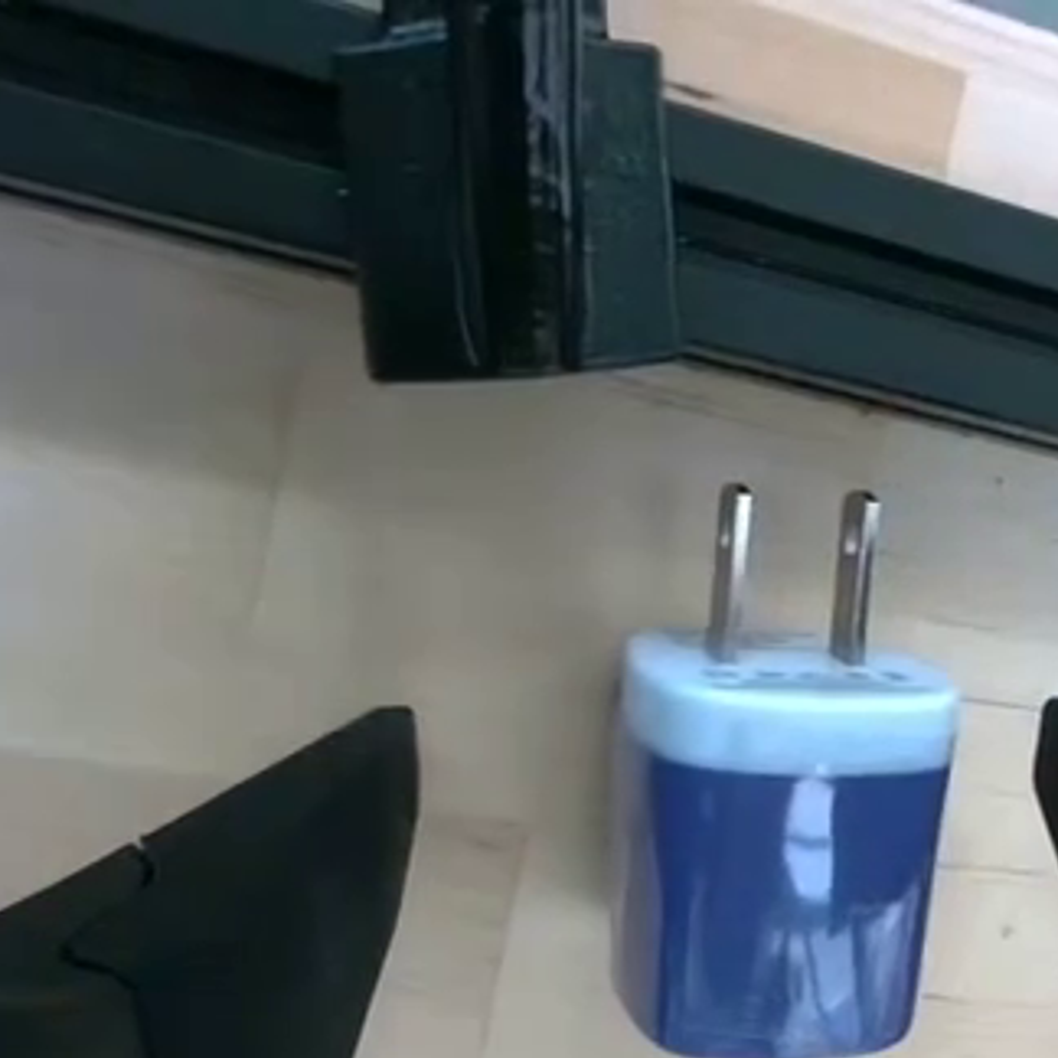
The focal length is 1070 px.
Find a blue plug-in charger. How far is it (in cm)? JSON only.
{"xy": [785, 736], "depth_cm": 9.2}
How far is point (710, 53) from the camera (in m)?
0.110
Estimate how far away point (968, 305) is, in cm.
10.2
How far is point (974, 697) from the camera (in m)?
0.125
